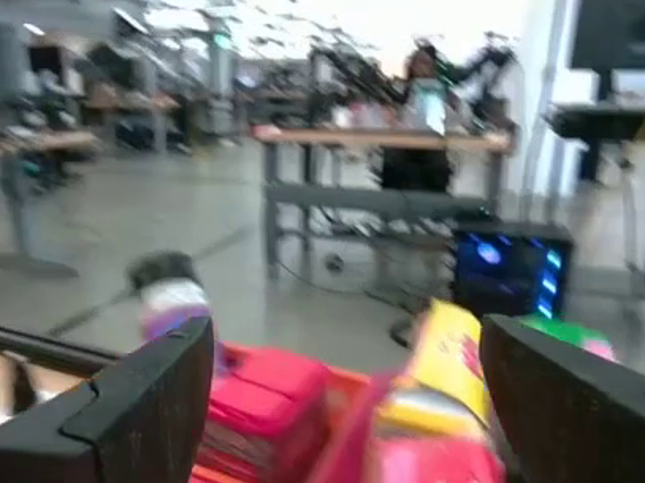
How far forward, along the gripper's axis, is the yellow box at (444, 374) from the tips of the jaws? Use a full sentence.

Along where the gripper points, the separation between its tips and the yellow box at (444, 374) is 5.5 centimetres.

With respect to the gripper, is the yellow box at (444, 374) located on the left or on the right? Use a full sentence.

The yellow box at (444, 374) lies to the gripper's right.

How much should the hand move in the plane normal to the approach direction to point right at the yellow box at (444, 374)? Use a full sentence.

The sideways and vertical offset from the gripper's axis to the yellow box at (444, 374) is 4.1 centimetres right and 4.8 centimetres down.

